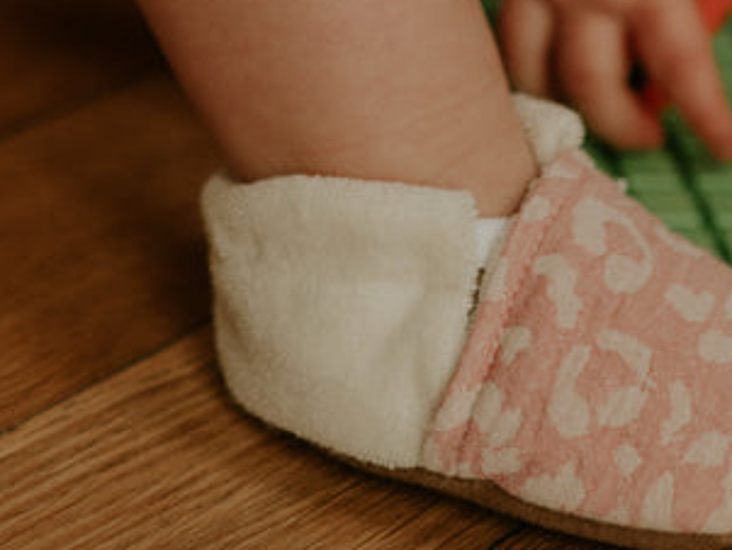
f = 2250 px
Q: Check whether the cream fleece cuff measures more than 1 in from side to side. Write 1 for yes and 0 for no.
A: 1
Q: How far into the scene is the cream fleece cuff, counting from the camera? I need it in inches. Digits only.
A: 15.5
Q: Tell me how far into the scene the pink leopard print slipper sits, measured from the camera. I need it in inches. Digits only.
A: 15.2
